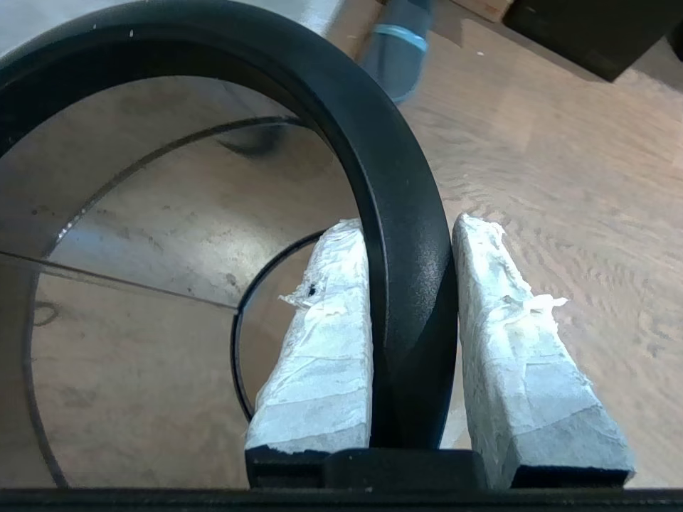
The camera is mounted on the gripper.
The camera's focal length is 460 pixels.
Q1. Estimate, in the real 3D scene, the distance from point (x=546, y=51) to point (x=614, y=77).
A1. 0.146 metres

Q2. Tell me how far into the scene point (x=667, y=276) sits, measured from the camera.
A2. 0.798 metres

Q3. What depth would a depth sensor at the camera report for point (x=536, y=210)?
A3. 0.809 metres

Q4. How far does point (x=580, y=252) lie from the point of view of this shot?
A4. 0.796 metres

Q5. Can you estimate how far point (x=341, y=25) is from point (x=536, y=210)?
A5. 0.500 metres

